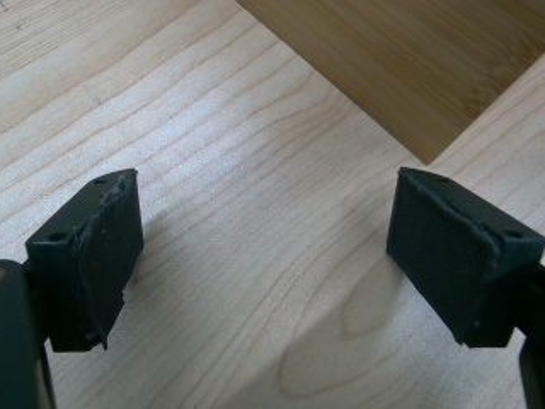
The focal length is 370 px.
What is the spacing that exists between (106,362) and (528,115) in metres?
0.15

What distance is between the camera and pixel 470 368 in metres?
0.10

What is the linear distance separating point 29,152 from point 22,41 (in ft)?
0.15

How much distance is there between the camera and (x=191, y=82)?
0.12 metres

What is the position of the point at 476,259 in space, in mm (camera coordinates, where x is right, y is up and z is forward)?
(36, -10, 69)

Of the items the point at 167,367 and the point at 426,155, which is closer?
the point at 167,367

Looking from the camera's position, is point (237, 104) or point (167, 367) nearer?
point (167, 367)

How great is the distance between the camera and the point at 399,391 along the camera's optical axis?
0.09m

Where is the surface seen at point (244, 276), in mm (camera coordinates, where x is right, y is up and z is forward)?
(-8, -19, 99)

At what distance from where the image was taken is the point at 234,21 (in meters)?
0.13

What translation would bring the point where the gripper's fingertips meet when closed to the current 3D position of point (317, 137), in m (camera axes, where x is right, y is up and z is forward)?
(0.013, 0.023, 0.005)

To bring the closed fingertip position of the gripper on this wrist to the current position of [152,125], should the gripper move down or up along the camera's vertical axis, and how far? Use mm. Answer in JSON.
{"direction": "up", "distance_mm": 27}

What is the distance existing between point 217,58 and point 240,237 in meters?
0.06

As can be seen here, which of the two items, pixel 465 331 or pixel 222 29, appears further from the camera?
pixel 222 29

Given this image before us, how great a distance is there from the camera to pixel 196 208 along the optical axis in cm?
10.5

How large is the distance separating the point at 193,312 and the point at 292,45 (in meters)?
0.09

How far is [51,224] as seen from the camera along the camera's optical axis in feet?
0.21

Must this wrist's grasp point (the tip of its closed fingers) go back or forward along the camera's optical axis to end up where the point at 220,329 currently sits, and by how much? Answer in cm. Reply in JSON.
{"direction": "back", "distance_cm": 1.8}

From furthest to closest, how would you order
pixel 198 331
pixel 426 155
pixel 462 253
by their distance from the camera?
pixel 426 155
pixel 198 331
pixel 462 253

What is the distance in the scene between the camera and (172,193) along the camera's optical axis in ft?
0.35

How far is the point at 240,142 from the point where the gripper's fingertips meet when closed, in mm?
24

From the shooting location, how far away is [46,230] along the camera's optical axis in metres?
0.06

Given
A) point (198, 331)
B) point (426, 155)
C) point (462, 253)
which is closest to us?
point (462, 253)

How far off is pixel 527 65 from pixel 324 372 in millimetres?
80

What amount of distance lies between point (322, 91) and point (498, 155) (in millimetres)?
58

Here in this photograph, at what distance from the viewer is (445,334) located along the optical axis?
0.323ft

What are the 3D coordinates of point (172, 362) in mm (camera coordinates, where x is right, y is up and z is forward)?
(-25, -39, 90)
